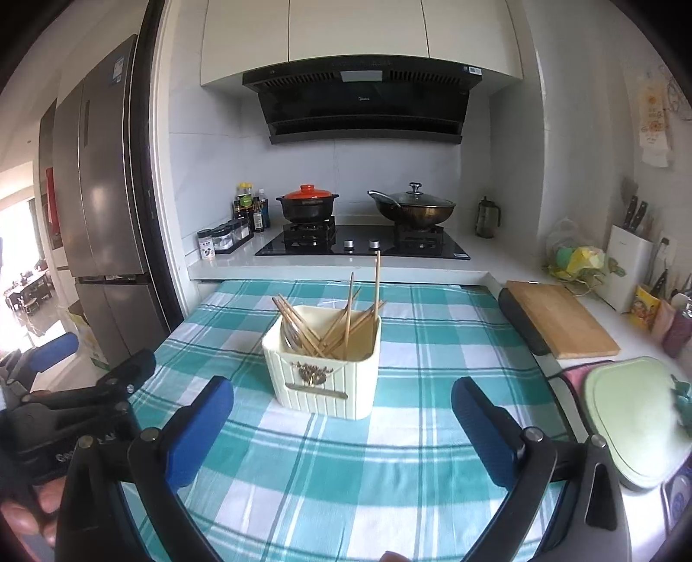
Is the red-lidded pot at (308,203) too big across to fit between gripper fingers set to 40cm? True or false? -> False
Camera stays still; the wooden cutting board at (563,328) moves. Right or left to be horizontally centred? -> Left
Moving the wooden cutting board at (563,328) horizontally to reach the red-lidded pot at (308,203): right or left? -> Left
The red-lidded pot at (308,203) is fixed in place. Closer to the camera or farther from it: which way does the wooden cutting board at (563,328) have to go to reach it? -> Farther
